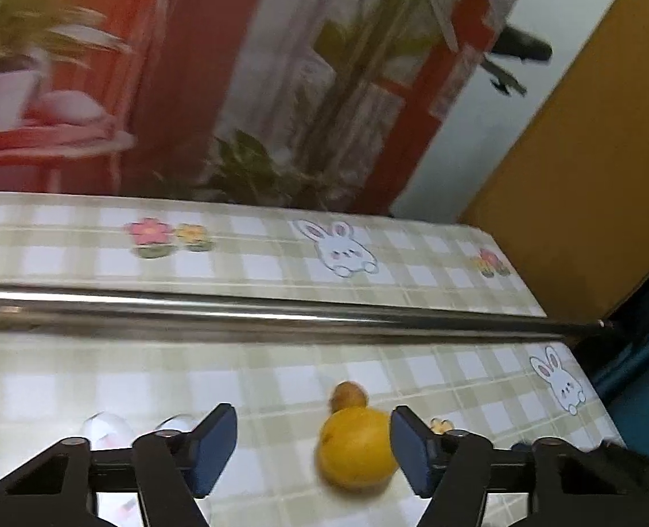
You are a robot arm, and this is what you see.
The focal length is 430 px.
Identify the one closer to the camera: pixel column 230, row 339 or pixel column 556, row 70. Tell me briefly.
I'd say pixel column 230, row 339.
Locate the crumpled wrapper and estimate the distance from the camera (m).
I can't answer that: there isn't a crumpled wrapper in the photo.
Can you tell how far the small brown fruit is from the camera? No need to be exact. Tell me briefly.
Close to 0.28 m.
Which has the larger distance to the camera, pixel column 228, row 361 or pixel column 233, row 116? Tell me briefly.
Pixel column 233, row 116 is the farther one.
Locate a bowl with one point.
I can't find the bowl in this picture.
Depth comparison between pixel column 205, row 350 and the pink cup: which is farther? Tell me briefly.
I can't see the pink cup here.
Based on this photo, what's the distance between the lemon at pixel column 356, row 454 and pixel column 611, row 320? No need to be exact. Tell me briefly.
roughly 0.56 m
